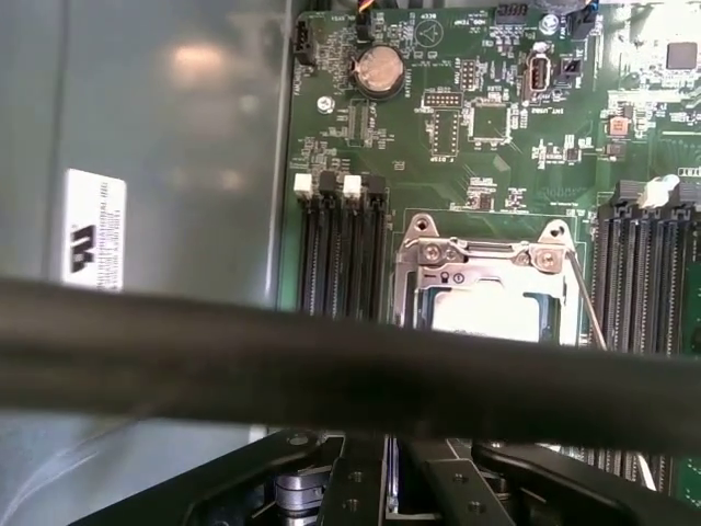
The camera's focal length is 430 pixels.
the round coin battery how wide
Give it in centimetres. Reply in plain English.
The round coin battery measures 2.3 cm across.
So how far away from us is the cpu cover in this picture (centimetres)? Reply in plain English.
The distance from the camera to the cpu cover is 17.8 cm.
